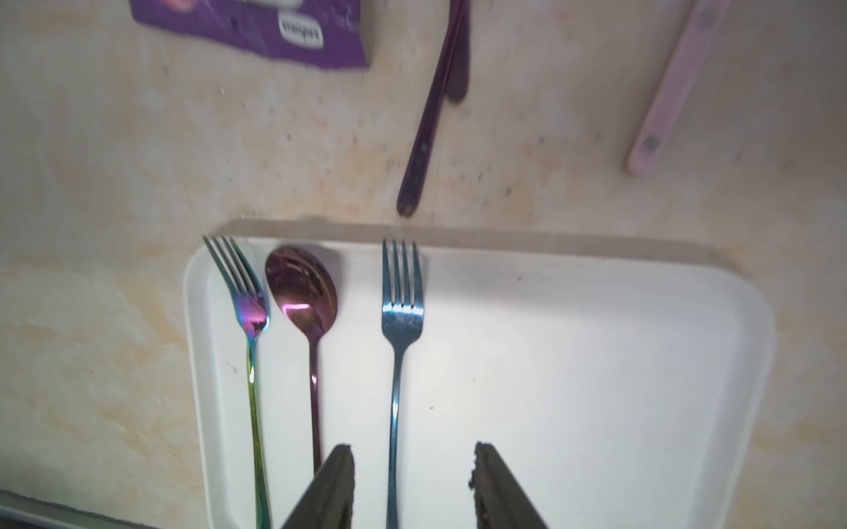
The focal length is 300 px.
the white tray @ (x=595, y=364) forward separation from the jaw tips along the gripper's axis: 6 cm.
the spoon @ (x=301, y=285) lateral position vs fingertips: 6 cm left.
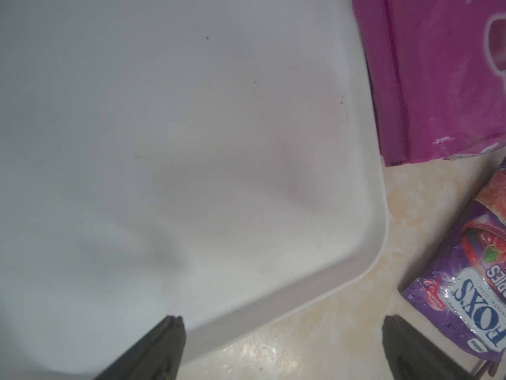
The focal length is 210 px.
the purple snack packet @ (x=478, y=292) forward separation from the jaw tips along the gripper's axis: 6 cm.
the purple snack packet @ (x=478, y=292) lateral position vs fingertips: 16 cm right.
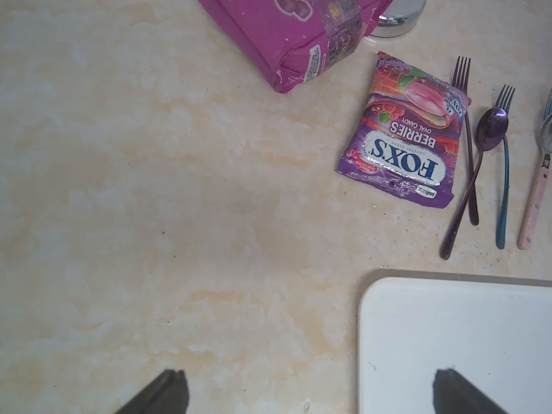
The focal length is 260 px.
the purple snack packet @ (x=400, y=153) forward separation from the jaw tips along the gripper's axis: 22 cm.
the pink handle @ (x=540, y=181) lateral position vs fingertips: 31 cm right.
